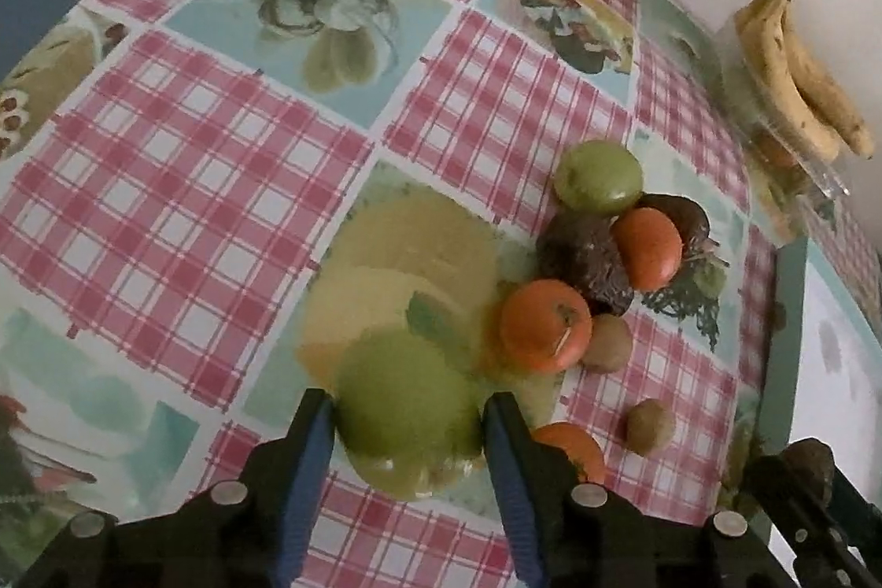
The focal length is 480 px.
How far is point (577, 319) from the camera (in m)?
0.170
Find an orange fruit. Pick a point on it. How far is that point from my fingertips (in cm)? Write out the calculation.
Where the fingertips would meet: pixel (401, 400), depth ≈ 13.1 cm
Orange fruit: pixel (544, 316), depth ≈ 16.8 cm
Forward = object depth - fingertip depth = 16.8 - 13.1 = 3.7 cm
Right of the fingertips ≈ 5.1 cm
Down from the fingertips ≈ -2.0 cm
Distance = √(forward² + right² + down²) = √(3.7² + 5.1² + (-2.0)²) = 6.6 cm
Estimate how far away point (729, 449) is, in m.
0.220
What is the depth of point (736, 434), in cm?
22.5
